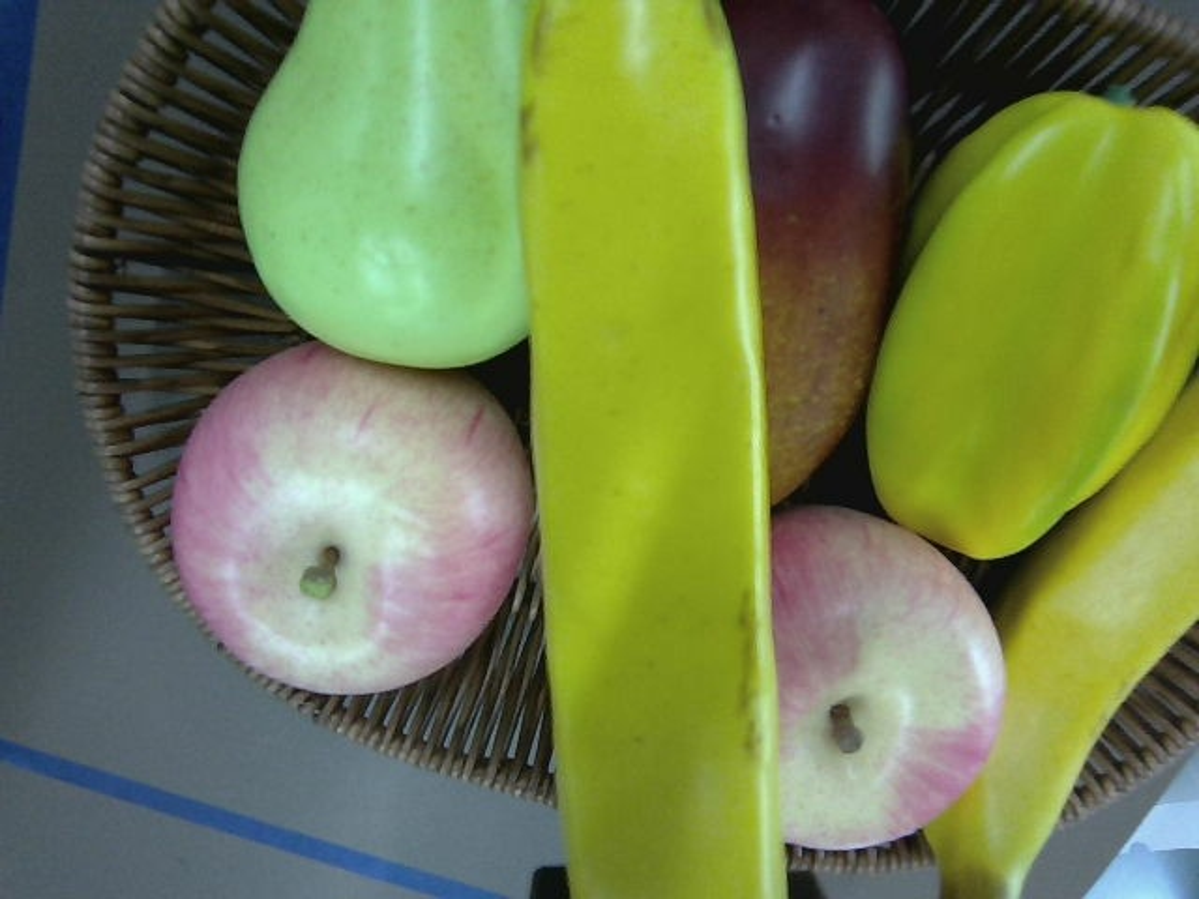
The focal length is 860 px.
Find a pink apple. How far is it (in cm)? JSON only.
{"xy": [351, 519], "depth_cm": 19.0}
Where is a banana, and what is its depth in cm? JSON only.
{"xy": [1100, 600], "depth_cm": 21.5}
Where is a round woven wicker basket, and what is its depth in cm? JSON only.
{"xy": [173, 313], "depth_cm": 22.8}
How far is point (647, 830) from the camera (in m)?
0.136
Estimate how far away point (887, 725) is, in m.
0.205
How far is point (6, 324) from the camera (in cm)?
26.0
